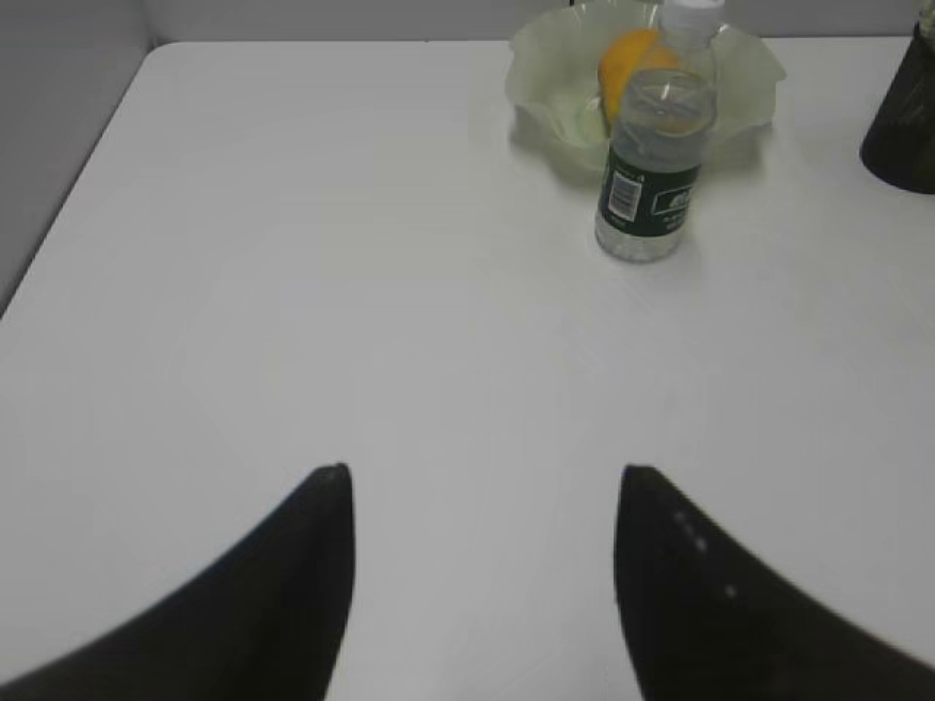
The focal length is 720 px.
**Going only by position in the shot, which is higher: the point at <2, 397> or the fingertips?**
the point at <2, 397>

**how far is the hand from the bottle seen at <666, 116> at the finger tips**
34.5 cm

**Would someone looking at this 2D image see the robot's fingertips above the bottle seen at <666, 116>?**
no

